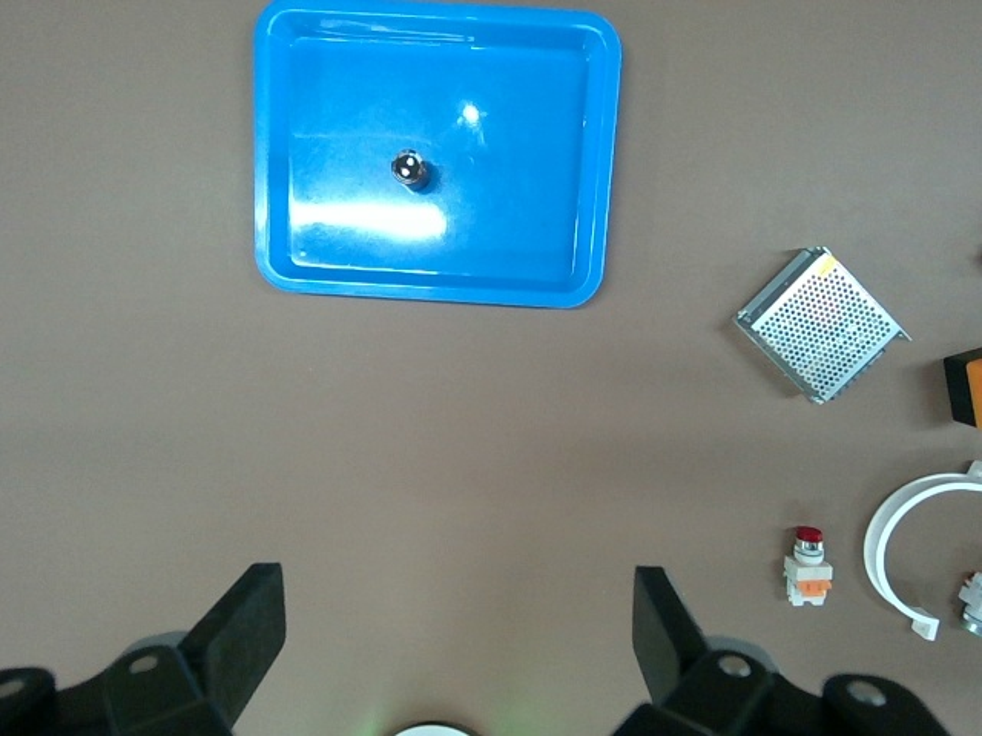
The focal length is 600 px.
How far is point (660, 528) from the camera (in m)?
0.639
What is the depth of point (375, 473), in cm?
63.1
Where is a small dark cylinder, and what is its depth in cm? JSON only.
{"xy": [410, 169], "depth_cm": 53.1}
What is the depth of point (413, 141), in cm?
57.4
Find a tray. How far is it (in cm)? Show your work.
Position in the image: (283, 154)
Endpoints: (254, 141), (613, 162)
Size in the image = sqrt((613 - 254)**2 + (162 - 141)**2) = 360 px
True size ~ 33.4 cm
Distance = focal length * true size / size in the image = 600 * 33.4 / 360 = 55.7 cm
